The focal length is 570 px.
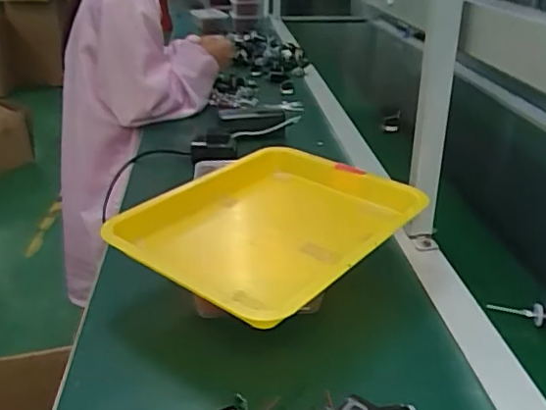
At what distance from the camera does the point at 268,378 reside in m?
0.55

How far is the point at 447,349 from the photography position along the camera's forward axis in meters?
0.58

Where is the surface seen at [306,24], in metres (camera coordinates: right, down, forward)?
(0.125, -0.678, 2.135)

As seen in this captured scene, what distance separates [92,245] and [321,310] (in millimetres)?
802

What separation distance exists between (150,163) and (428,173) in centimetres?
47.0

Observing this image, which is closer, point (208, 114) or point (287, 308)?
point (287, 308)

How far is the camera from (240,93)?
1289mm

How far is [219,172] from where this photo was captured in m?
0.78

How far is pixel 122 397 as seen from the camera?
52.8cm

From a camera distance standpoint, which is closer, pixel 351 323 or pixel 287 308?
pixel 287 308

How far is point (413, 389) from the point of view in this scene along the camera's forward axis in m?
0.54

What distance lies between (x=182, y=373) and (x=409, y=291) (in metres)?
0.28

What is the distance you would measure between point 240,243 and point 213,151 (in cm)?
36.6

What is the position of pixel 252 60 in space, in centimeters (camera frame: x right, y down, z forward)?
(-5.6, -39.3, 154.8)

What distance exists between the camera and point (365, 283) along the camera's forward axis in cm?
67.7

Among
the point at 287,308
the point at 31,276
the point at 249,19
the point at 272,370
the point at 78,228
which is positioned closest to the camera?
the point at 287,308

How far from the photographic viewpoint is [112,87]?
1.13 metres

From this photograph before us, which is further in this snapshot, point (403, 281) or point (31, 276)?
point (31, 276)

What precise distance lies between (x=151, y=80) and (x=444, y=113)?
573mm

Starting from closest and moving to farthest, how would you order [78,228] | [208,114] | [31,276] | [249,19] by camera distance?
[208,114], [78,228], [249,19], [31,276]

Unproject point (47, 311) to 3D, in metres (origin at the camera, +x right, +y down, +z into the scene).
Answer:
(-0.729, 0.344, 1.840)

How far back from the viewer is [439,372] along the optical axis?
1.837ft

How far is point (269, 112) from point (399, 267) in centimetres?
53.6
